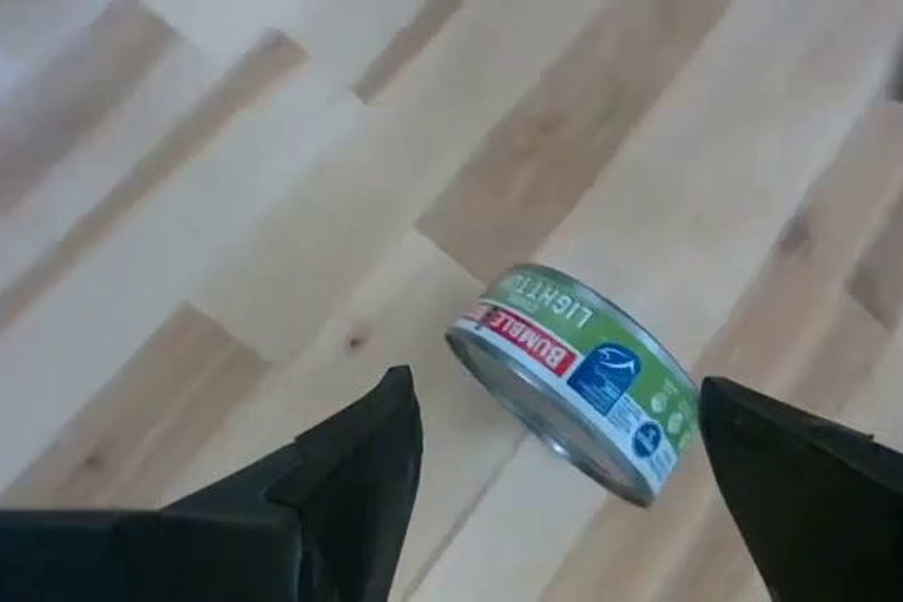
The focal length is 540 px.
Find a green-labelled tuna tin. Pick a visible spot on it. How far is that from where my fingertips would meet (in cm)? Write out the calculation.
Where the fingertips would meet: at (575, 398), depth ≈ 10.9 cm
Green-labelled tuna tin: at (549, 343), depth ≈ 14.7 cm
Forward = object depth − fingertip depth = 14.7 − 10.9 = 3.8 cm
Right of the fingertips ≈ -0.3 cm
Down from the fingertips ≈ -0.8 cm
Total distance = √(forward² + right² + down²) = √(3.8² + (-0.3)² + (-0.8)²) = 3.9 cm
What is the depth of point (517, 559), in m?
0.217
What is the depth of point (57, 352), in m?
0.182
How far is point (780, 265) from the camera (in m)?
0.261
